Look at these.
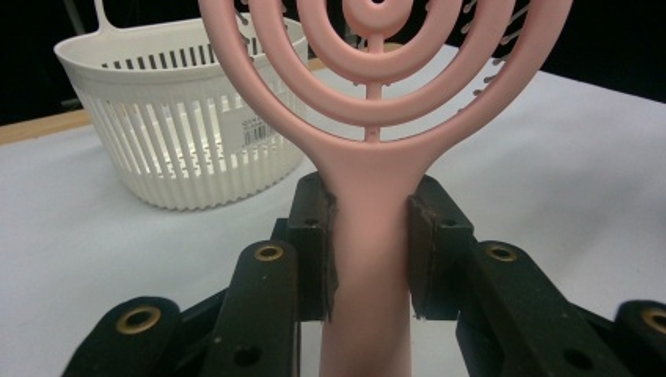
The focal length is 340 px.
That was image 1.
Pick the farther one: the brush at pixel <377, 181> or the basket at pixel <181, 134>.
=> the basket
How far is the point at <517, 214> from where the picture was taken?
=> ~0.249 m
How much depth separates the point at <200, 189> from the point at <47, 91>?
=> ~1.141 m
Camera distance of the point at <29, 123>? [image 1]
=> ~0.368 m
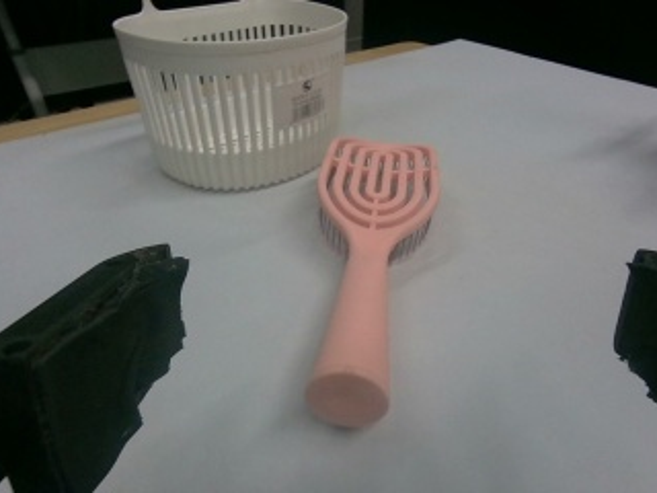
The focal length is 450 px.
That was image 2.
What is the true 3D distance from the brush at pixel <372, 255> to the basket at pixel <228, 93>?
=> ~0.138 m
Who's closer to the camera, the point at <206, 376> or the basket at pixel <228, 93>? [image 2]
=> the point at <206, 376>
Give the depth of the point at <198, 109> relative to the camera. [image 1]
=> ~0.198 m
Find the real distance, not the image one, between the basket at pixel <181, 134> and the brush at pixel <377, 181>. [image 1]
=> ~0.163 m
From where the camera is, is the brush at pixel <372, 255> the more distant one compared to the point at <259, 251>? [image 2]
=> no
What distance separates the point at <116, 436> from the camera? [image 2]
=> ~0.072 m
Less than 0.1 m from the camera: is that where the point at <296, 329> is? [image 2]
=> no
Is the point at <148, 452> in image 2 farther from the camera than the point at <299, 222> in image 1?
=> yes
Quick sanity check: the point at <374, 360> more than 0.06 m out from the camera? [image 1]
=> yes
